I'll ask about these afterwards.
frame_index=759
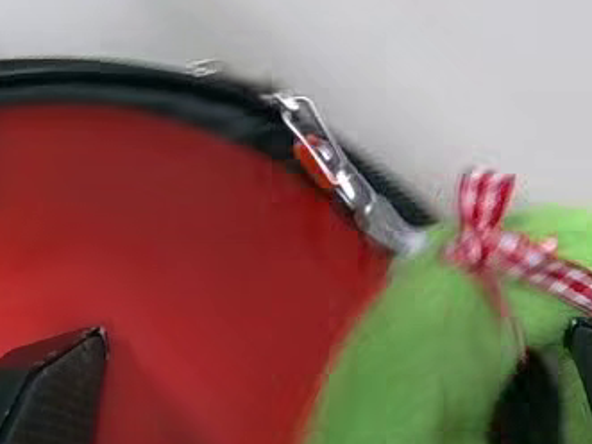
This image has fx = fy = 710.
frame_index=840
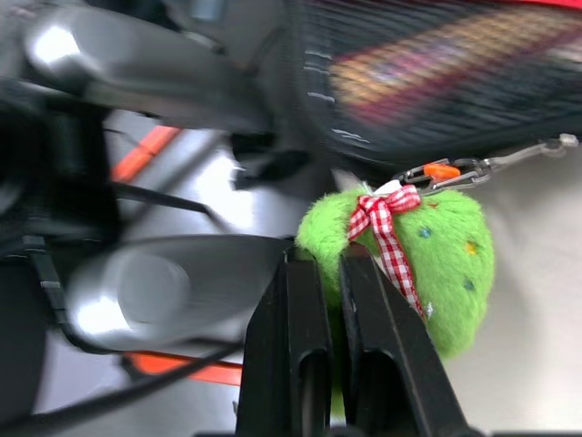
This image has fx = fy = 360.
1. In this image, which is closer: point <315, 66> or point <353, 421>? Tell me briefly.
Point <353, 421> is the nearer one.
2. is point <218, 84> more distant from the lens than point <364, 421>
Yes
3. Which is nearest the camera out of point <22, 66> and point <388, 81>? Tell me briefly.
Should be point <388, 81>.
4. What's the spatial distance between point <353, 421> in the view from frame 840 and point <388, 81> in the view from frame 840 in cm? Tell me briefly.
Best guess: 11.3 cm.
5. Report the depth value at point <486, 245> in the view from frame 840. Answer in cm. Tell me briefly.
Roughly 10.6 cm from the viewpoint.
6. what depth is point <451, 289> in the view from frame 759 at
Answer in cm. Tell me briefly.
Roughly 10.0 cm.
